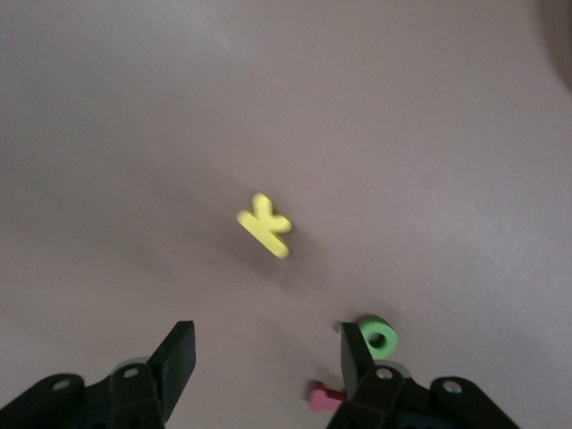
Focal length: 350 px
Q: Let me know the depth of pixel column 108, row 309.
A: 219 millimeters
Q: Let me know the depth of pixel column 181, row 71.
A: 190 millimeters
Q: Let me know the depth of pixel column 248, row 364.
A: 222 millimeters
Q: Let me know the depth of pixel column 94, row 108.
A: 196 millimeters
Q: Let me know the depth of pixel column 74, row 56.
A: 191 millimeters
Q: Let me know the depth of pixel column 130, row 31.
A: 187 millimeters
